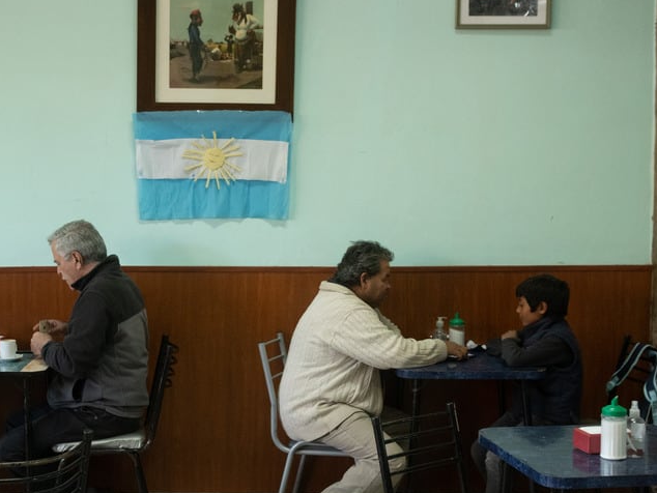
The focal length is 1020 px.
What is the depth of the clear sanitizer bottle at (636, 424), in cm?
322.9
